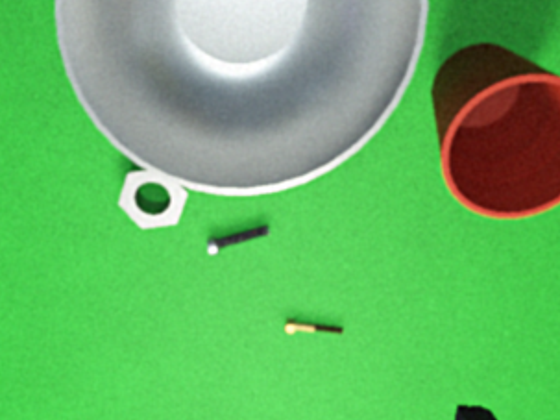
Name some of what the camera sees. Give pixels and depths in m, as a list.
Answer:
- nut (148,208): 0.499 m
- cup (511,132): 0.469 m
- bolt (237,239): 0.513 m
- bowl (241,12): 0.453 m

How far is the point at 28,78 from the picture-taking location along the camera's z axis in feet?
1.54

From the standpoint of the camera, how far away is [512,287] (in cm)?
54.3

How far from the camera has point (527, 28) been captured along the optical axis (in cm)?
46.7

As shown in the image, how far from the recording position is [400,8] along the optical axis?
16.53 inches

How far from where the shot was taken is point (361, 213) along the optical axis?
51.6 cm

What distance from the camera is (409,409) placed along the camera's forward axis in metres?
0.59
